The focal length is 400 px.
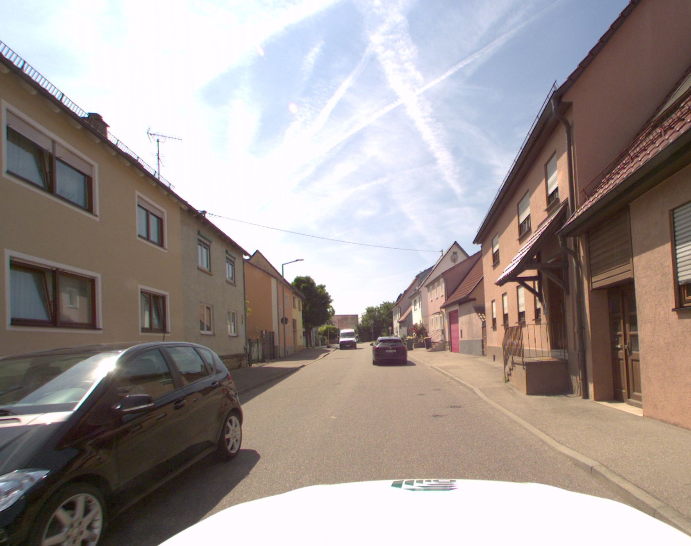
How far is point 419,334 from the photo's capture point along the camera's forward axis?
127ft

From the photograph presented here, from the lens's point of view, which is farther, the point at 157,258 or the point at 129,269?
the point at 157,258

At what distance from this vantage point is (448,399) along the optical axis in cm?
837

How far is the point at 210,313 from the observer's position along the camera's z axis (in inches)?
753

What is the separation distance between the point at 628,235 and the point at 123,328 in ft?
41.0

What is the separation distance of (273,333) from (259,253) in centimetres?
1132

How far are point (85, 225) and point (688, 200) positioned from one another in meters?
12.4

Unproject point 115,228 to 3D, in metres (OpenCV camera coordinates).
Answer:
(-6.07, -1.07, 12.46)

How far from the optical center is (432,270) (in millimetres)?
43777

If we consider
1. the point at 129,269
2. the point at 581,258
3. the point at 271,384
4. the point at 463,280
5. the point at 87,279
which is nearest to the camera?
the point at 581,258

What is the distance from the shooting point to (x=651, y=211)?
5.18m

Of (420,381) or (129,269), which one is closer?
(420,381)

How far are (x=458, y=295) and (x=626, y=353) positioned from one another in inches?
801

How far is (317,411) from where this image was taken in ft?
25.6

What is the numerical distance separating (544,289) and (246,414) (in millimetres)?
7790

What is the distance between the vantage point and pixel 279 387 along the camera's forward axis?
12.8m

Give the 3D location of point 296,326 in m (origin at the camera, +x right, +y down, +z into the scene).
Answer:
(-4.80, 5.60, 42.43)

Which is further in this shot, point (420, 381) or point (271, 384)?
point (271, 384)

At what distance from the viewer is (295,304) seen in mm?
42580

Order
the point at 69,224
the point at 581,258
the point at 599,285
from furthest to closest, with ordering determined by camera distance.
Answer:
the point at 69,224 > the point at 581,258 > the point at 599,285

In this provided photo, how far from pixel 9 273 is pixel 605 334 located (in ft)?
37.5

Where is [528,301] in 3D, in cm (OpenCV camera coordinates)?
(552, 79, 1117)

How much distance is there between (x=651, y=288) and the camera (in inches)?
201
